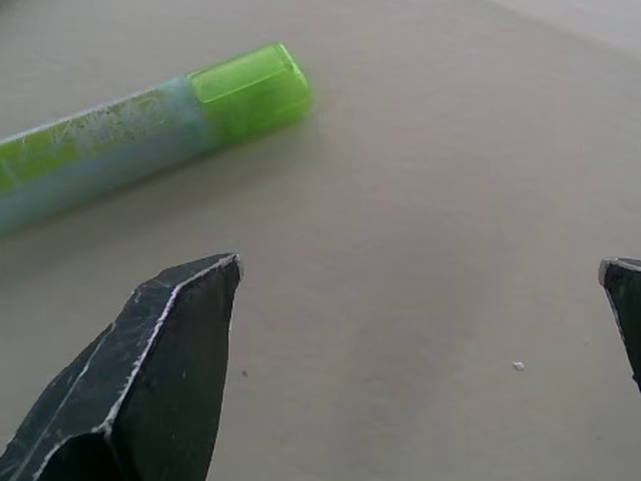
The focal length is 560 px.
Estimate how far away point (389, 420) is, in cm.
12.2
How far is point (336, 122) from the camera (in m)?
0.16
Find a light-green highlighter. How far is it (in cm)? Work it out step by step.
Location: (4, 186)
Edges: (100, 106), (127, 183)
Size in the image = √((127 - 100)² + (183 - 106)²) = 82 px
Actual size ≈ 2.3 cm
Depth = focal length × actual size / size in the image = 560 × 2.3 / 82 = 15.7 cm
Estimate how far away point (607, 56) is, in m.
0.18
